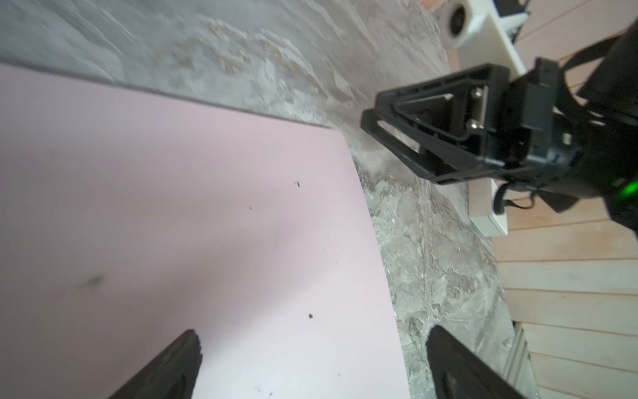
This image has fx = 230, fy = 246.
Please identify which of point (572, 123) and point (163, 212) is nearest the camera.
point (163, 212)
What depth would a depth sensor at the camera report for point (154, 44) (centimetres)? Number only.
14.8
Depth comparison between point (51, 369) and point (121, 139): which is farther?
point (121, 139)
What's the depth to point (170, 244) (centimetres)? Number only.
12.7
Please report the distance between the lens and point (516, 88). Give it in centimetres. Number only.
15.9
